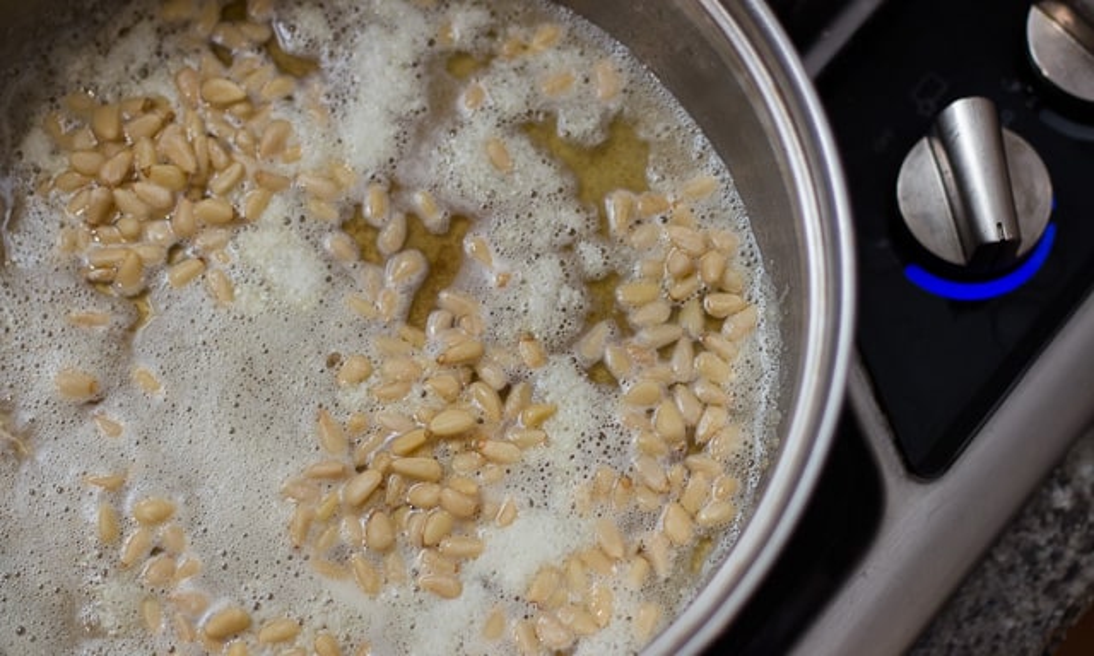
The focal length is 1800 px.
Q: The stove knob seen at column 975, row 188 — depth?
(a) 1092 millimeters
(b) 499 millimeters
A: b
Q: Give your best guess for how wide the stove knob seen at column 975, row 188 is.
(a) 47 millimeters
(b) 31 millimeters
A: a
